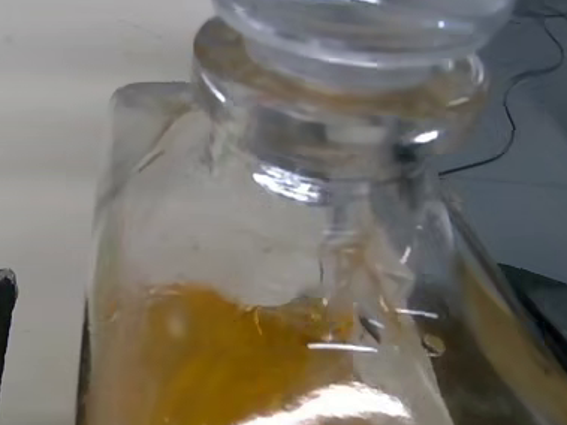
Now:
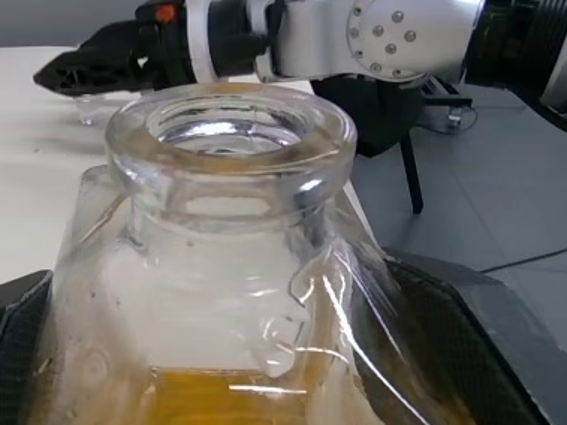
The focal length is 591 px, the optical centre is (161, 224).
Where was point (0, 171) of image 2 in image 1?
out of view
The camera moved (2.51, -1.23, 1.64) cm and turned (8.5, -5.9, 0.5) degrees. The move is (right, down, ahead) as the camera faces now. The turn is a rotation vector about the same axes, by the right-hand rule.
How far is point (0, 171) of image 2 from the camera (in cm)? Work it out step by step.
In image 1: out of view, so can't triangulate
Depth ~ 36.7 cm
